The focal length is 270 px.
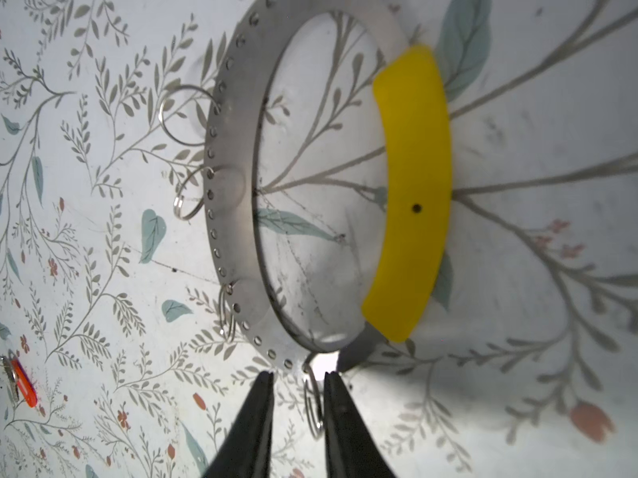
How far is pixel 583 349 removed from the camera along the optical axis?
0.077 metres

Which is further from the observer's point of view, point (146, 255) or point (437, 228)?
point (146, 255)

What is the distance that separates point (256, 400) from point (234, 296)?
0.049 m

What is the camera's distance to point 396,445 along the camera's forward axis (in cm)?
10.2

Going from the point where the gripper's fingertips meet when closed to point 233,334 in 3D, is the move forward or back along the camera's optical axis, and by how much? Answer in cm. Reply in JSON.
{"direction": "forward", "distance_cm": 3.0}

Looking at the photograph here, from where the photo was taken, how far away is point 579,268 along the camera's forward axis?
0.074 meters

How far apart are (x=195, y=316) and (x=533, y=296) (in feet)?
0.441

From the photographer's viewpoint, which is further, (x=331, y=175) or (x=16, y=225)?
(x=16, y=225)

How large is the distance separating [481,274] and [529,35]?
0.059 m

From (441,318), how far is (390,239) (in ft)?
0.095

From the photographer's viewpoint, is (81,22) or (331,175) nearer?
(331,175)

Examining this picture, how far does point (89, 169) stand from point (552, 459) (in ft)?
0.769

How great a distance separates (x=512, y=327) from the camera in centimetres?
8.2

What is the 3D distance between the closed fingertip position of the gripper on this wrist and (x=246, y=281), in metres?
0.043

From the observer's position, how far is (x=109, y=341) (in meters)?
0.168

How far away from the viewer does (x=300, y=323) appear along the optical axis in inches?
4.32

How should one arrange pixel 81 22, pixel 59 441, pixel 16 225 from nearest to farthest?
pixel 81 22 < pixel 16 225 < pixel 59 441

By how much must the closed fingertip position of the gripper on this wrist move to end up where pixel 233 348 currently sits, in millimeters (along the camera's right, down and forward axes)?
(-32, 0, 31)

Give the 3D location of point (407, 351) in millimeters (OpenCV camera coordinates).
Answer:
(30, 36, 95)

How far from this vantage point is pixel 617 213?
0.070 meters

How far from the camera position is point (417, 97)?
2.98 inches

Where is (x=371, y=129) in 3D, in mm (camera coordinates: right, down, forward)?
(16, -33, 87)

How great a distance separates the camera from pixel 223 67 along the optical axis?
10.1 cm

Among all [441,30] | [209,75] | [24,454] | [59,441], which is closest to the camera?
[441,30]

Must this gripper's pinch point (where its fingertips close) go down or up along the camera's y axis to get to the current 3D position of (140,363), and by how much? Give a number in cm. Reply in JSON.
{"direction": "down", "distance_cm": 2.3}

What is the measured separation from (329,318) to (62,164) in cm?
19.1

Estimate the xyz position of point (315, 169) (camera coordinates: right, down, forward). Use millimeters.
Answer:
(-2, -23, 96)
